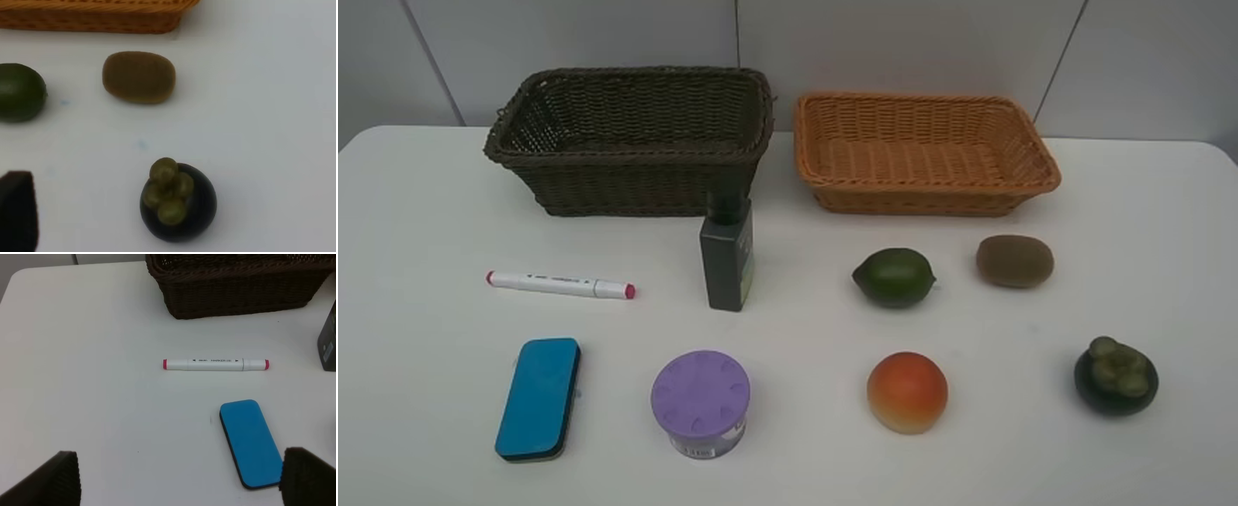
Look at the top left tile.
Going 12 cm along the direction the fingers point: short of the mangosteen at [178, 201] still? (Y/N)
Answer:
Y
